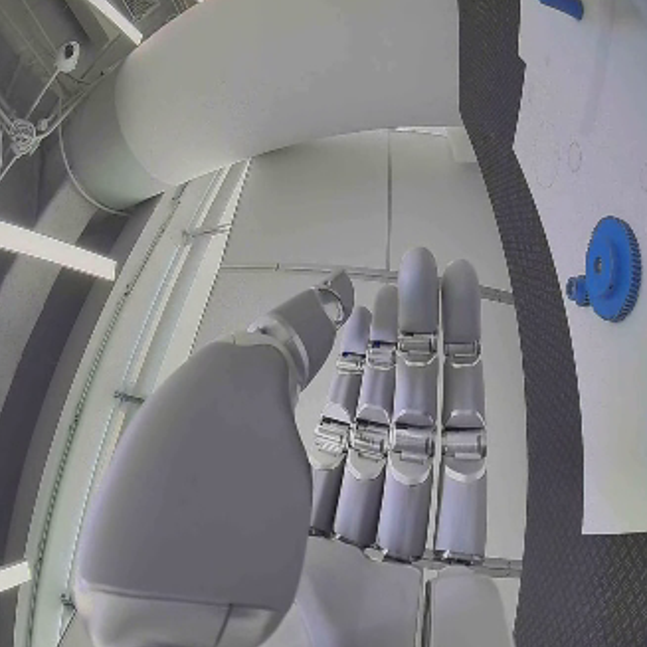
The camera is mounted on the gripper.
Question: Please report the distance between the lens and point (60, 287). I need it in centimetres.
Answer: 116.7 cm.

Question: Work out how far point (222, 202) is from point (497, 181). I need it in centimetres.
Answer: 214.0 cm.

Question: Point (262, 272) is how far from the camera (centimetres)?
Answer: 129.3 cm.

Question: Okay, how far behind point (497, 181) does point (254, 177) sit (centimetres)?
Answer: 126.8 cm.

